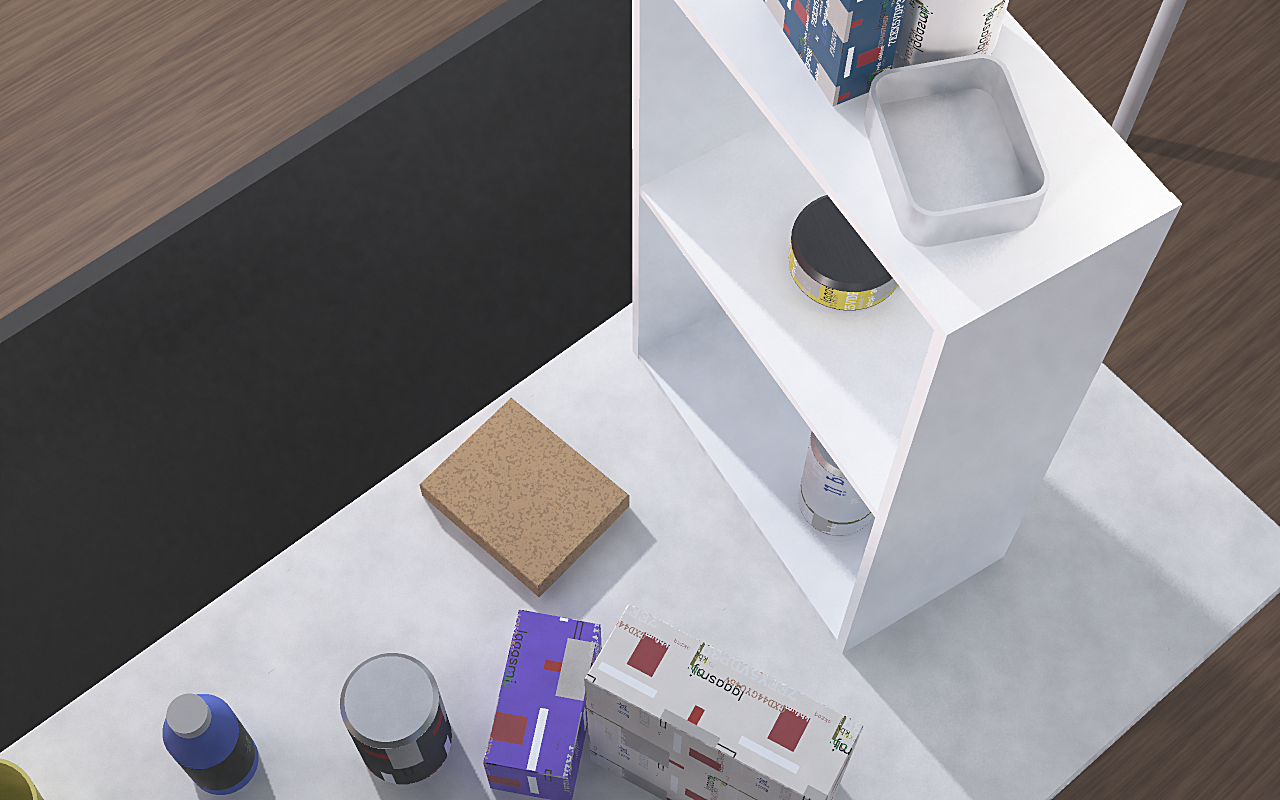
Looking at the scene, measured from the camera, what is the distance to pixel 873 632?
4.637 ft

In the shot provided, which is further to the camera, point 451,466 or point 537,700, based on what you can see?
point 451,466

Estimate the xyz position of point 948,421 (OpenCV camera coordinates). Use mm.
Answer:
(191, 13, 1066)

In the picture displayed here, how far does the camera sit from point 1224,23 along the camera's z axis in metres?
2.640

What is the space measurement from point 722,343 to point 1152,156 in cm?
124.0

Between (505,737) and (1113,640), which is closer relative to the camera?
(505,737)

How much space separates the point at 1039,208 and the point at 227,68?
187.9 centimetres

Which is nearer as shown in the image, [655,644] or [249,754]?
[655,644]

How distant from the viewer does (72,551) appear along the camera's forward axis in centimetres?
171.1

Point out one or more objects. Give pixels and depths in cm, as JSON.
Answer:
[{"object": "box", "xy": [542, 707], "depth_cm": 131.3}, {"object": "bottle", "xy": [210, 743], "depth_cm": 127.3}]

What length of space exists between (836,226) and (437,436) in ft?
3.091

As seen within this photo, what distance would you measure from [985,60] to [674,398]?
0.581 m

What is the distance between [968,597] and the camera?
56.54 inches

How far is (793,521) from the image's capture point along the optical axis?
1457 mm

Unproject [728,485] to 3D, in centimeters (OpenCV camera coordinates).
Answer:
(7.6, 7.3, 147.6)

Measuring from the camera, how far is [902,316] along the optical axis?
1247mm

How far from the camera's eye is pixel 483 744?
4.520 feet

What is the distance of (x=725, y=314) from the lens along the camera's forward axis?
1549 mm
